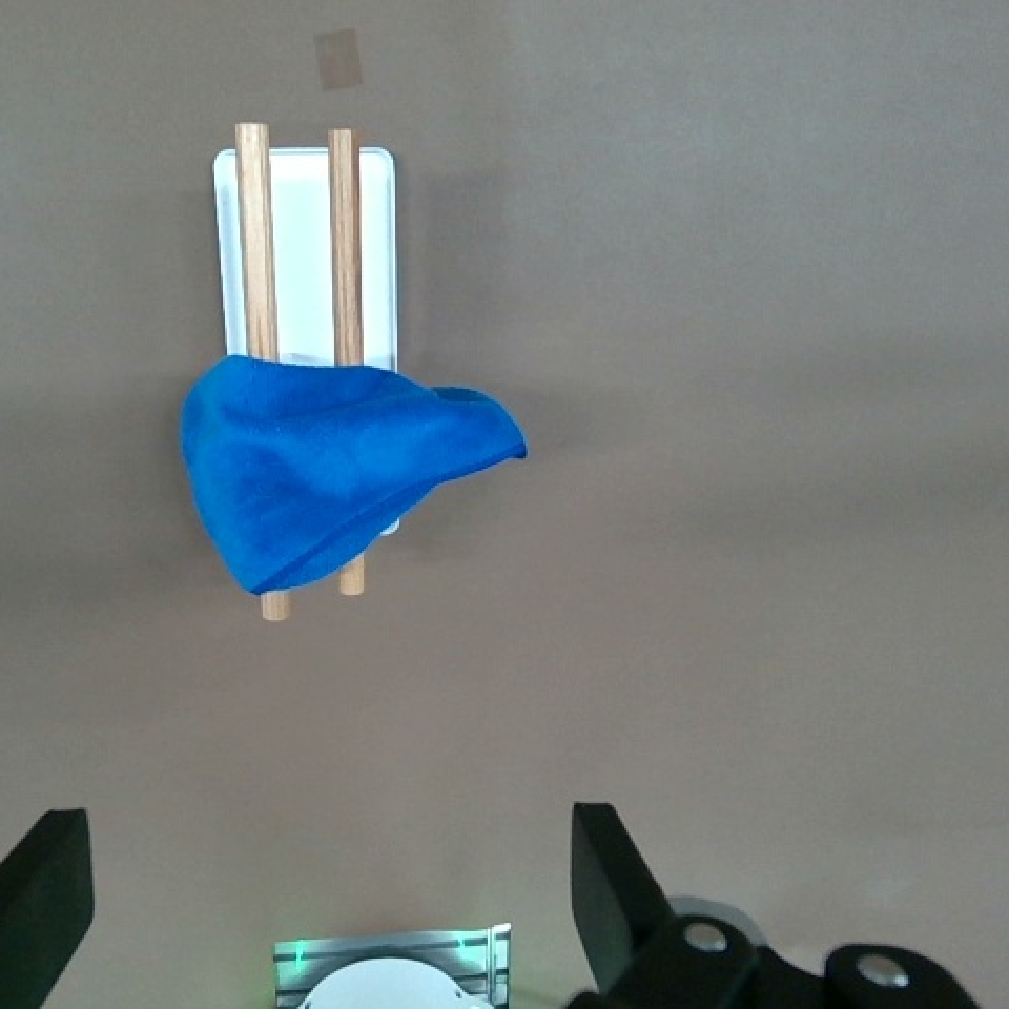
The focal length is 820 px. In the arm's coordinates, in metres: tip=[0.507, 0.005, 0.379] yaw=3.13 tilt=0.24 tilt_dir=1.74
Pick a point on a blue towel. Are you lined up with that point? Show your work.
Blue towel: pixel (307, 457)
Spot straight below the gripper: (342, 477)
Gap right in the picture ≈ -0.016 m
Gap up in the picture ≈ 0.012 m
Picture right, in the arm's axes = (cos(yaw), sin(yaw)) = (cos(3.13), sin(3.13)) = (-1.000, 0.012)
Picture up, in the arm's axes = (-sin(yaw), cos(yaw)) = (-0.012, -1.000)
Move = gap right × picture right + gap up × picture up = -0.016 × (-1.000, 0.012) + 0.012 × (-0.012, -1.000) = (0.016, -0.012) m
New position = tip + move = (0.507, 0.005) + (0.016, -0.012) = (0.523, -0.007) m
Distance to move = √(0.016² + (-0.012)²) = 0.02000 m
Lined up (within 0.02 m)? 0.02000 ≥ 0.02, so no
